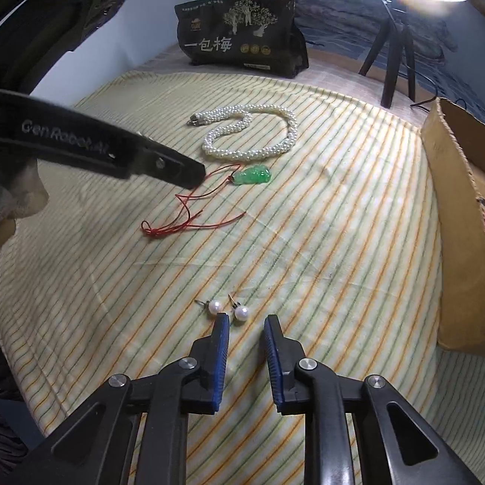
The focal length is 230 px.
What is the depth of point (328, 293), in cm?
13.0
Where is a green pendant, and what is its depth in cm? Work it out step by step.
Position in the image: (258, 174)
Edges: (232, 178), (270, 172)
Span in pixels = sqrt((270 - 232)**2 + (178 - 172)**2) = 38 px
Physical span ~ 2.9 cm
Depth = focal length * physical span / span in pixels = 230 * 2.9 / 38 = 17.6 cm
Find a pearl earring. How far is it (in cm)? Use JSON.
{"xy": [241, 312], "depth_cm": 12.8}
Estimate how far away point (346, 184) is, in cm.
16.0
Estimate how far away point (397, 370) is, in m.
0.104
